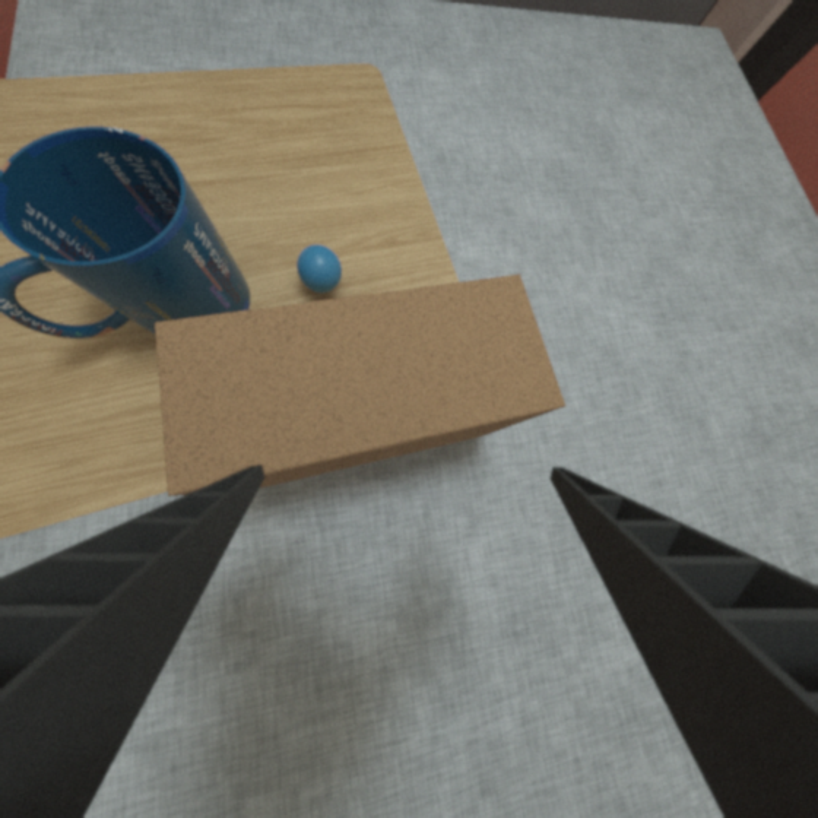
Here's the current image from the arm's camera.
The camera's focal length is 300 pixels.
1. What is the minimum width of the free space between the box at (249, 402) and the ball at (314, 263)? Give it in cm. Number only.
7.8
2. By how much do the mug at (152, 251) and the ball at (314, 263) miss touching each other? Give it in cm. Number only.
4.7
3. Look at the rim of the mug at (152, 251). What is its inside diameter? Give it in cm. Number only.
9.2
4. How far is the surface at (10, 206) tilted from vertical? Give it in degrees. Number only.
1
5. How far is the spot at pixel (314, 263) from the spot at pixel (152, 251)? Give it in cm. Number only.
11.2
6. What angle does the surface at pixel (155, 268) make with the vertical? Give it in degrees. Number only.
0
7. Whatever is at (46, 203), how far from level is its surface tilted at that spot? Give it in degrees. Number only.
90
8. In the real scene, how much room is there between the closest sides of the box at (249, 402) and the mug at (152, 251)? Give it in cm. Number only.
5.6
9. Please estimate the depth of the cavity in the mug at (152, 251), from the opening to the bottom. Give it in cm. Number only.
10.3
